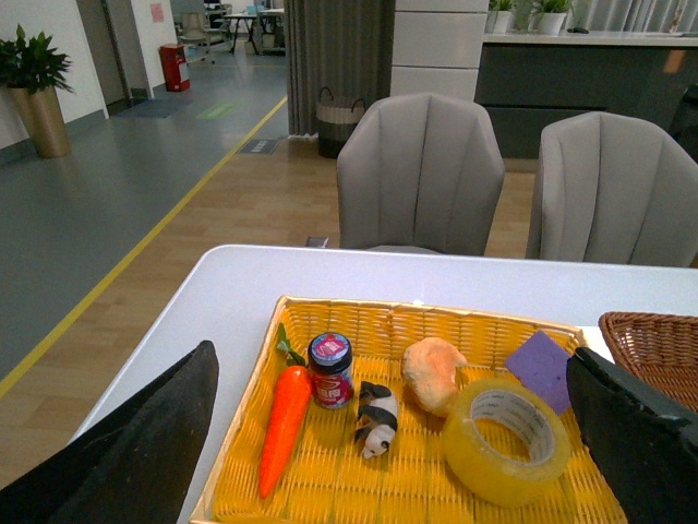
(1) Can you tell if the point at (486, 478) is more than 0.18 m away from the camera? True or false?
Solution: True
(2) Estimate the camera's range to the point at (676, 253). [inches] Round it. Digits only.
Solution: 40
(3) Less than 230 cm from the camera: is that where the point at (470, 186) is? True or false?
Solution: True
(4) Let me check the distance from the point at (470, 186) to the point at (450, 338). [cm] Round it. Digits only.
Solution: 59
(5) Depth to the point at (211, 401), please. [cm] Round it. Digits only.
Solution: 10
